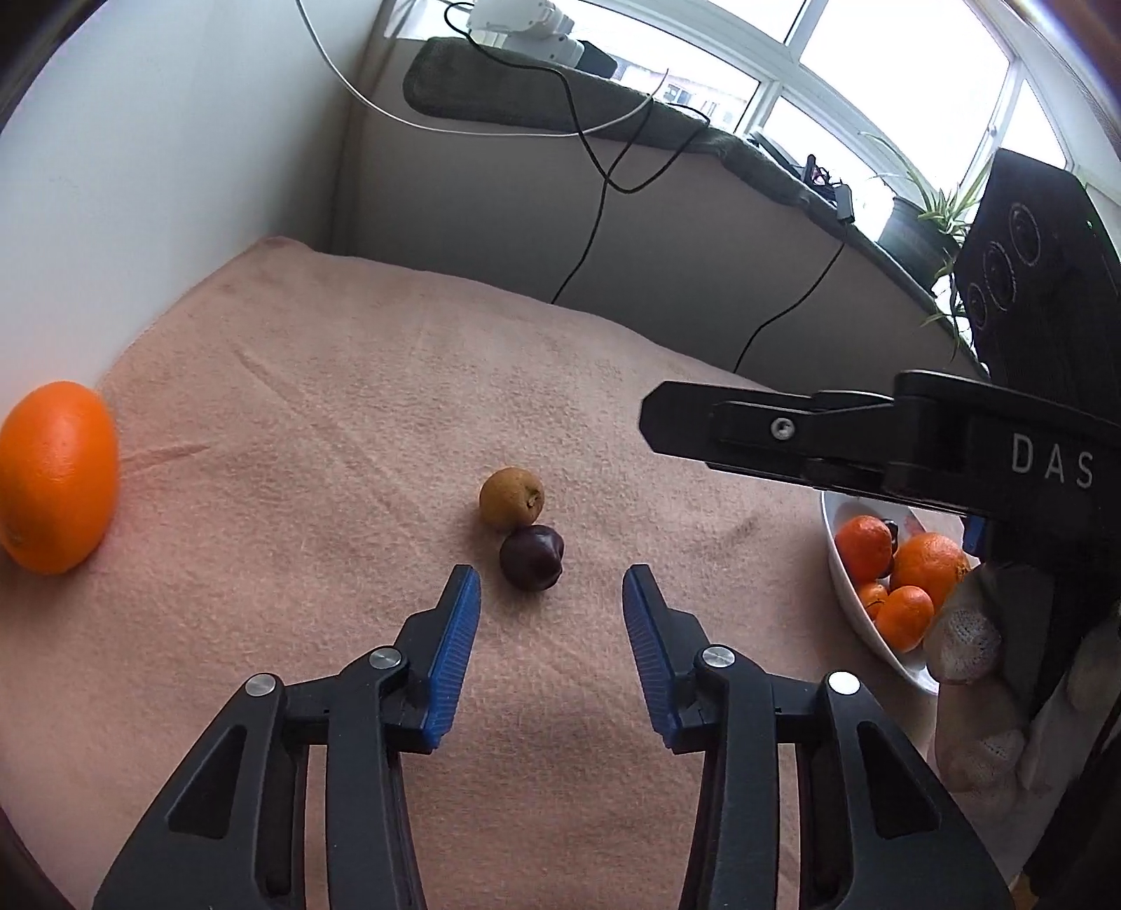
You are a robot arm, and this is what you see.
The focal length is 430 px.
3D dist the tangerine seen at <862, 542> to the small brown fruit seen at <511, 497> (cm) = 20.0
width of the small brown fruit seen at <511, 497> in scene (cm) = 2.5
